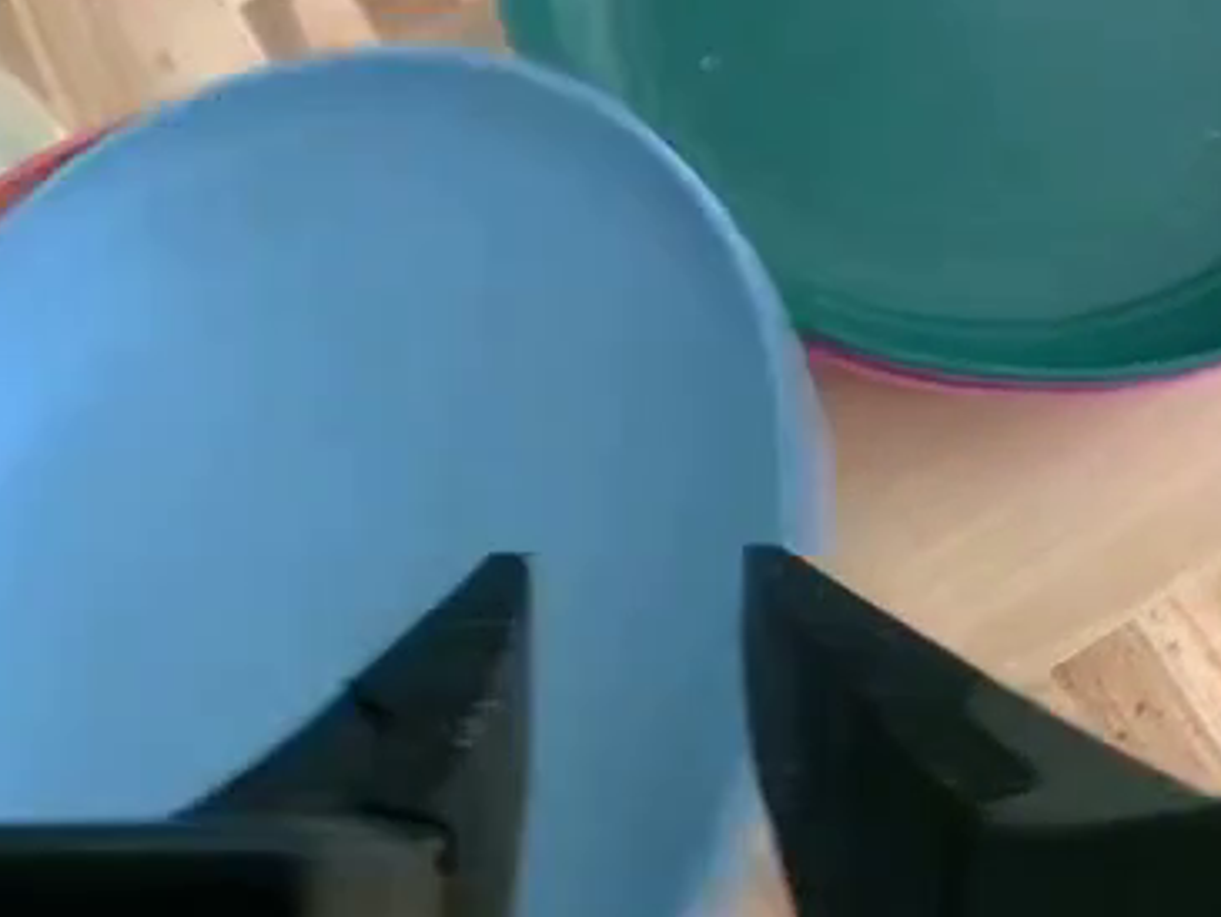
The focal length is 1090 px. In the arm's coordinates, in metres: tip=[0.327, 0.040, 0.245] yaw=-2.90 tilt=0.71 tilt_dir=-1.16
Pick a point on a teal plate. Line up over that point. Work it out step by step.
Teal plate: at (1085, 61)
Going straight down, the gripper lands at: (688, 735)
Error right in the picture ≈ 0.091 m
Error up in the picture ≈ 0.129 m
Picture right, in the arm's axes = (cos(yaw), sin(yaw)) = (cos(-2.90), sin(-2.90)) = (-0.971, -0.239)
Picture up, in the arm's axes = (-sin(yaw), cos(yaw)) = (0.239, -0.971)
Move = error right × picture right + error up × picture up = 0.091 × (-0.971, -0.239) + 0.129 × (0.239, -0.971) = (-0.058, -0.147) m
Target = tip + move = (0.327, 0.040) + (-0.058, -0.147) = (0.269, -0.107) m
Distance to move = √((-0.058)² + (-0.147)²) = 0.158 m
Lined up already (within 0.02 m)? 0.158 ≥ 0.02, so no
